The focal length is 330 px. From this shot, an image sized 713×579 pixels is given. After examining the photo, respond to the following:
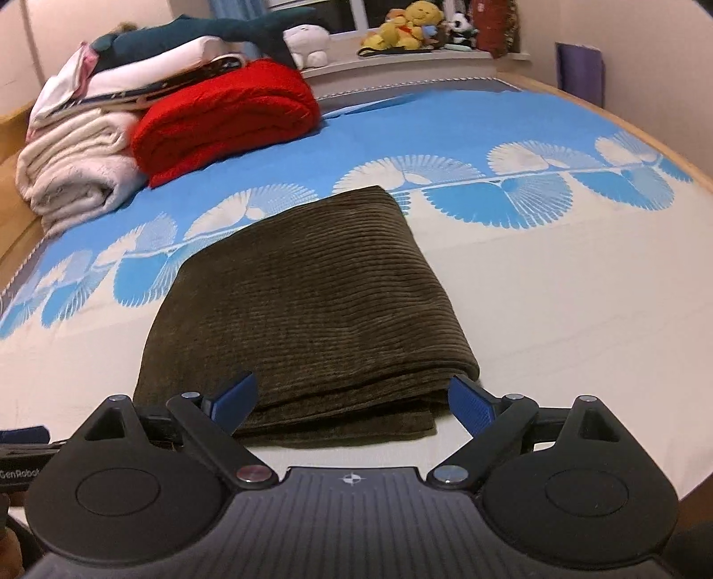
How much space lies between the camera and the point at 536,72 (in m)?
1.032

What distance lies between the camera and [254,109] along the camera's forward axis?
0.710 m

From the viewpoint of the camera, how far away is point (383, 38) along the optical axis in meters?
1.183

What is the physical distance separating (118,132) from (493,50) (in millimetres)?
1456

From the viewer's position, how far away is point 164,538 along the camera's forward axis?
0.115 ft

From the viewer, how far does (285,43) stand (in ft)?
2.740

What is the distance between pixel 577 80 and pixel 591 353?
4.154 ft

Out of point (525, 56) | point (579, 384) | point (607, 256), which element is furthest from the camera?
point (525, 56)

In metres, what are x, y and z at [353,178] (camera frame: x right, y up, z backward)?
(0.005, 0.201, -0.543)

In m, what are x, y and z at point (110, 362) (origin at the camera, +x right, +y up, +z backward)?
(-0.316, -0.086, -0.348)

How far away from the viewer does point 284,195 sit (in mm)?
526

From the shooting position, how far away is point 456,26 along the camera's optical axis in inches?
43.40

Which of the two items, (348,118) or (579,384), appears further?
(348,118)

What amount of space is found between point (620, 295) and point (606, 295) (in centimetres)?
2.0

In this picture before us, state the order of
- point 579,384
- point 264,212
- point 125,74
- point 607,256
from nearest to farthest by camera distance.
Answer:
point 579,384
point 607,256
point 264,212
point 125,74

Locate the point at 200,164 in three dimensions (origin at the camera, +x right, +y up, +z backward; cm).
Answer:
(-38.8, 34.2, -75.3)

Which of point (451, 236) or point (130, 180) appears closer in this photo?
point (451, 236)

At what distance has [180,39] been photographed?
0.672 metres

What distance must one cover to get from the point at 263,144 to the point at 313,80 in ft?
2.098

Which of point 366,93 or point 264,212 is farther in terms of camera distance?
point 366,93

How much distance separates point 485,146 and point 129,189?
3.085ft

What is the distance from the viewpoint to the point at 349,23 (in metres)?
1.601

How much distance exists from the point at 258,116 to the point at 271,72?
0.550 feet
